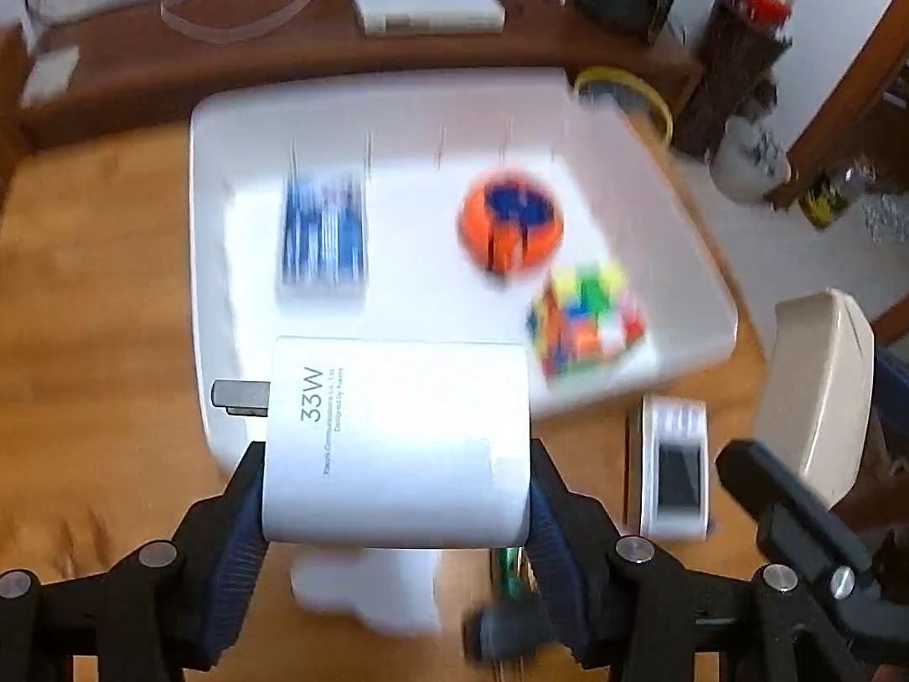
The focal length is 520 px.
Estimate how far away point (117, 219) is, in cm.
36.4
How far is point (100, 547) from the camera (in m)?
0.258
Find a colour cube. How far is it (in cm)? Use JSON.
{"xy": [587, 317], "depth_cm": 29.4}
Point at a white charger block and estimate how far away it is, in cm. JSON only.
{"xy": [391, 442], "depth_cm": 9.8}
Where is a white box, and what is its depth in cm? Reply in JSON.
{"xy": [429, 132], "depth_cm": 37.9}
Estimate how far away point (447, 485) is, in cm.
9.6
